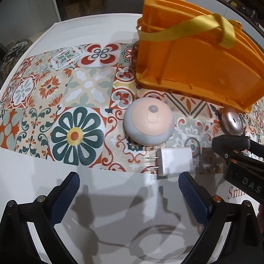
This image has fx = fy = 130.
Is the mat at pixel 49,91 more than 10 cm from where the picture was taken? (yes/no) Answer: Yes.
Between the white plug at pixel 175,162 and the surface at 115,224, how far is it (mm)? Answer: 122 mm.
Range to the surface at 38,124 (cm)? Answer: 17.9 cm.
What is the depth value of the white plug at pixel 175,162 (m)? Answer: 0.150 m.
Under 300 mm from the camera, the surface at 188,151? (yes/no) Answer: Yes.
